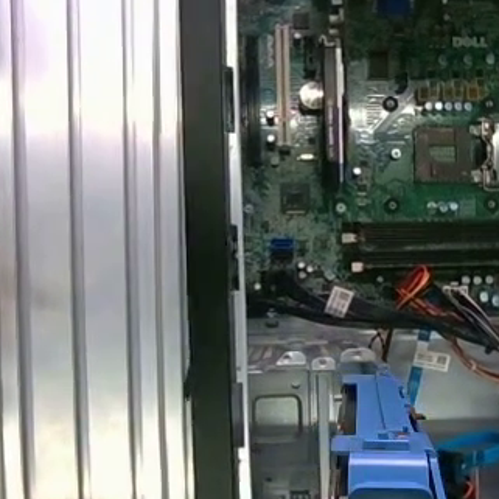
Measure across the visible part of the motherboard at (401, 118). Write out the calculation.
Real span ≈ 20.6 cm
Edge pixels: (390, 285), (409, 8)
Apparent span = √((409 − 390)² + (285 − 8)²) = 278 px
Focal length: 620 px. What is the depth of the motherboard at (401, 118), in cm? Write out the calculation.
Distance = focal length × real span ÷ apparent span = 620 × 20.6 ÷ 278 = 45.9 cm
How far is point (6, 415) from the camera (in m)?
0.455
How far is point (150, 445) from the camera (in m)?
0.465
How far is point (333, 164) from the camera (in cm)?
38.5
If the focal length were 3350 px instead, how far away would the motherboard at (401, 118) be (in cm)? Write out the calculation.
Distance = focal length × real span ÷ apparent span = 3350 × 20.6 ÷ 278 = 248.2 cm
